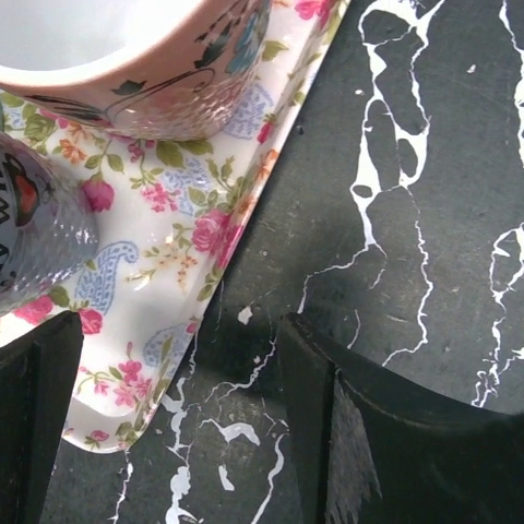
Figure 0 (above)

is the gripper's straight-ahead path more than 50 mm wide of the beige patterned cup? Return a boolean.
True
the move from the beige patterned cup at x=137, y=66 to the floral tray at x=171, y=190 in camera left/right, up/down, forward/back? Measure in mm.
right 0, then down 7, then forward 104
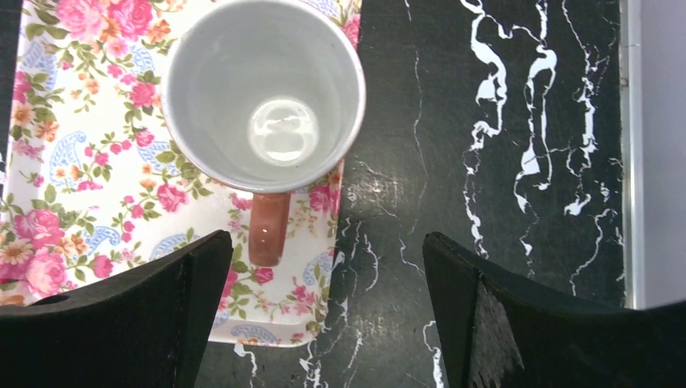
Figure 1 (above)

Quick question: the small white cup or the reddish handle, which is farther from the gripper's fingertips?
small white cup
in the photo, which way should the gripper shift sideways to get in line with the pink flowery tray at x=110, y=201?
left
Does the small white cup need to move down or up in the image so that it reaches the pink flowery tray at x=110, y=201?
down
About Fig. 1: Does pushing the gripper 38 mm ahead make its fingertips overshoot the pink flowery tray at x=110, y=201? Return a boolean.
False
